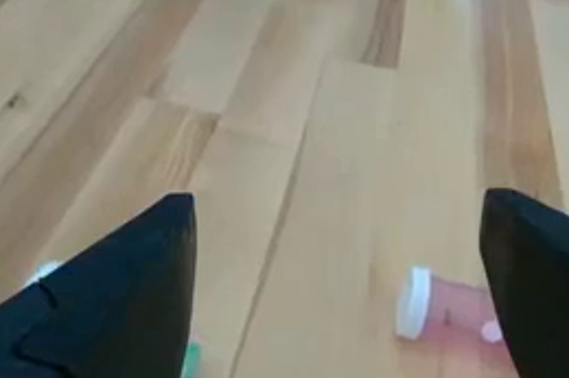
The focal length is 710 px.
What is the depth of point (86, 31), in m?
0.422
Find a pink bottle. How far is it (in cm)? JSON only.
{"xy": [445, 309], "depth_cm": 28.3}
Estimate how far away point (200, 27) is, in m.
0.440
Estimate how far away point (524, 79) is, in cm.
43.9
